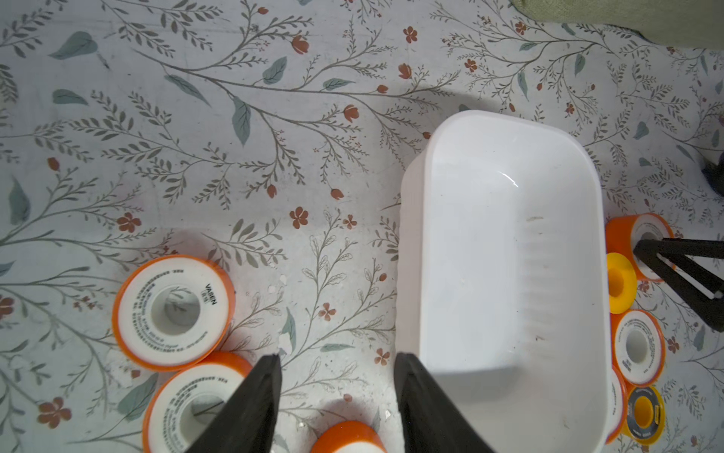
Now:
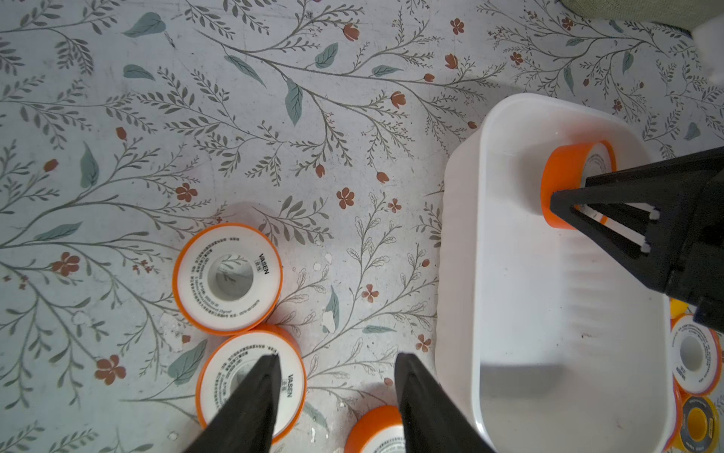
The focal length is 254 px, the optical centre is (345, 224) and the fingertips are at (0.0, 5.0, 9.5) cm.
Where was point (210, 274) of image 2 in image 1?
[154, 308]
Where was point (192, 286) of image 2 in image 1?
[134, 323]
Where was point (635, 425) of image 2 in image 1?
[580, 422]
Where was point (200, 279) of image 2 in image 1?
[142, 315]
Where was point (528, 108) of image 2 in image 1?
[474, 124]
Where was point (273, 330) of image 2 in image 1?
[225, 359]
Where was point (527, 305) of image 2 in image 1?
[483, 312]
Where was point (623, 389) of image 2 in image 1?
[570, 388]
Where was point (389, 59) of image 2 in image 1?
[340, 71]
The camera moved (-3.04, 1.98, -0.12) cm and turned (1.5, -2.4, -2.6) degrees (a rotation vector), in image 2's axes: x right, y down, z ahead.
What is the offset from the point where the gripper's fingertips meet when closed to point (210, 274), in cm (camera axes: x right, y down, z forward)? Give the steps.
Same point in image 1: (154, 308)
Lens distortion: small
Without the rotation = (154, 308) rotated by (-1.5, 2.4, 2.6) degrees = (165, 304)
Shift in x = 165 - 210 = -45 px
Pixels from centre = 165 - 345 = -180 px
Depth = (focal length * move right - pixels from centre * move ahead) / shift = (254 * (-3.04) - (-180) * (-0.12)) / (-45) = (-772.16 - 21.6) / (-45) = -793.76 / (-45) = 17.6 cm
Right of the camera ~ -9.3 cm
Down from the camera ~ 3.3 cm
From the fingertips = (right, down, depth) - fingertips = (-9.3, 3.3, 17.6) - (0.0, 5.0, 9.5) = (-9.3, -1.7, 8.1) cm
Between the fingers? no
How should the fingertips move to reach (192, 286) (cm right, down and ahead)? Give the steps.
Same point in image 1: (134, 323)
Lens distortion: small
Without the rotation = (134, 323) rotated by (-1.5, 2.4, 2.6) degrees = (145, 318)
Shift in x = 145 - 192 = -47 px
Pixels from centre = 145 - 345 = -200 px
Depth = (focal length * move right - pixels from centre * move ahead) / shift = (254 * (-3.04) - (-200) * (-0.12)) / (-47) = (-772.16 - 24) / (-47) = -796.16 / (-47) = 16.9 cm
Right of the camera ~ -10.1 cm
Down from the camera ~ 3.9 cm
From the fingertips = (right, down, depth) - fingertips = (-10.1, 3.9, 16.9) - (0.0, 5.0, 9.5) = (-10.1, -1.1, 7.4) cm
Between the fingers? no
